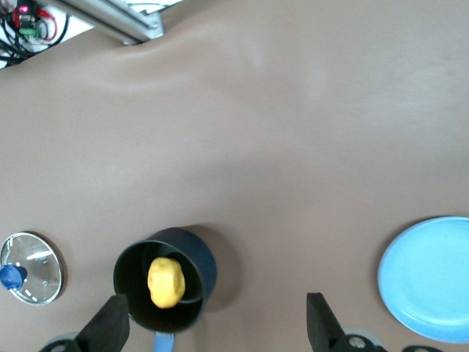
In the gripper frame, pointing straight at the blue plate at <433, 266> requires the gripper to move down.
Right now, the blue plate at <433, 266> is 0.439 m from the gripper tips.
